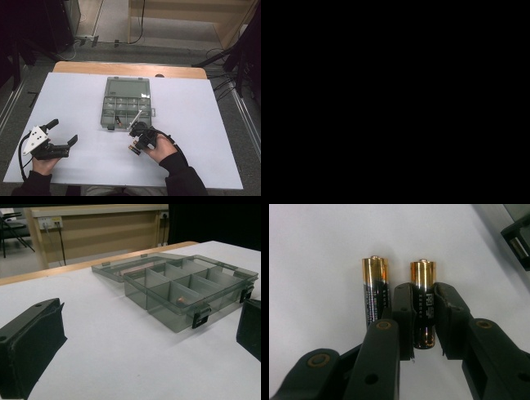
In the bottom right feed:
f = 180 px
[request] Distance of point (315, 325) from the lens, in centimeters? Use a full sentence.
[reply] Measured from the camera, point (315, 325) is 11.7 centimeters away.
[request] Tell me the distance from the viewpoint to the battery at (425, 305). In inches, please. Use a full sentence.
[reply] The battery at (425, 305) appears at a camera distance of 3.4 inches.
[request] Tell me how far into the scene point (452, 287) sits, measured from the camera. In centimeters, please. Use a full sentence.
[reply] The estimated depth of point (452, 287) from the camera is 8.9 centimeters.
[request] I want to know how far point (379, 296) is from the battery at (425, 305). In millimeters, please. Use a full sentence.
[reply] Measured point to point, point (379, 296) and the battery at (425, 305) are 26 millimeters apart.
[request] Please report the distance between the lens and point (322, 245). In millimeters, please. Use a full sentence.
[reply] Point (322, 245) sits 108 millimeters from the camera.
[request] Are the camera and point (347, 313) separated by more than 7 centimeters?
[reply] yes
